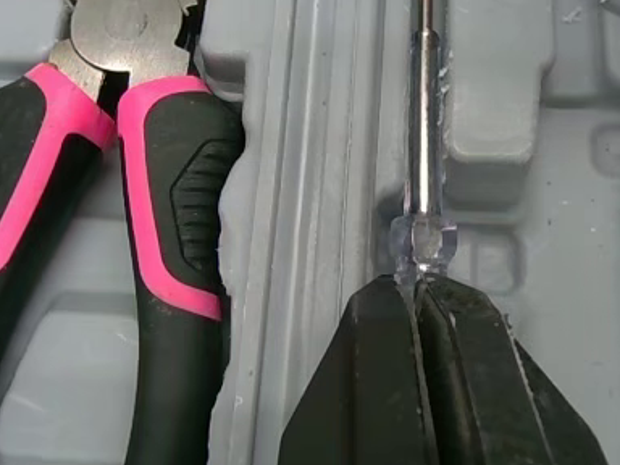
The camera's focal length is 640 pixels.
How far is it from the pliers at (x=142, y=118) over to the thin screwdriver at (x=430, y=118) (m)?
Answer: ~0.050 m.
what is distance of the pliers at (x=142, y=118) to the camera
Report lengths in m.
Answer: ~0.111 m.
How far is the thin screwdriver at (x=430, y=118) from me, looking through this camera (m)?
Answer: ~0.110 m.
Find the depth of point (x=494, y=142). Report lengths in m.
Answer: ~0.109 m.
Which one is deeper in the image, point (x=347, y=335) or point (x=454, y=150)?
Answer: Point (x=454, y=150).
